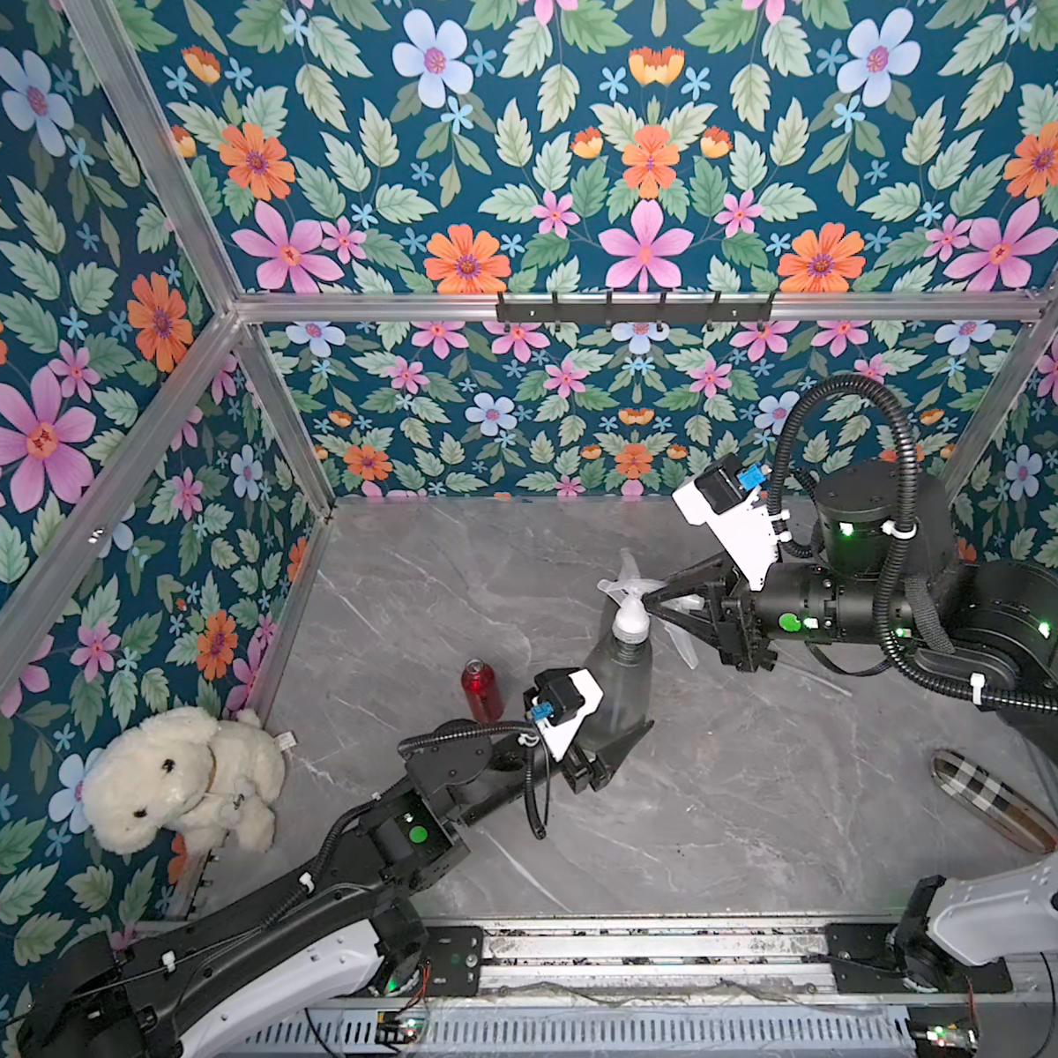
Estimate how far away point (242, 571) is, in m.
1.024
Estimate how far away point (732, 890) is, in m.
0.810
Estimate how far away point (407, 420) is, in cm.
113.1
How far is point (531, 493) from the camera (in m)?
1.258
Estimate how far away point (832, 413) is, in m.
1.128
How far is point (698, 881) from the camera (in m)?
0.813
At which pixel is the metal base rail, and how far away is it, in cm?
(460, 958), 75.2 cm
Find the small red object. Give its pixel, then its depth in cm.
(480, 680), 88.0 cm
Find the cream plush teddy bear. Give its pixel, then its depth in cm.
(208, 782), 77.0 cm
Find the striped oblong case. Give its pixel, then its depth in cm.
(957, 774), 86.1 cm
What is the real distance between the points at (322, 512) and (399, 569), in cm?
24.8
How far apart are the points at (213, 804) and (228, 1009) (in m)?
0.334
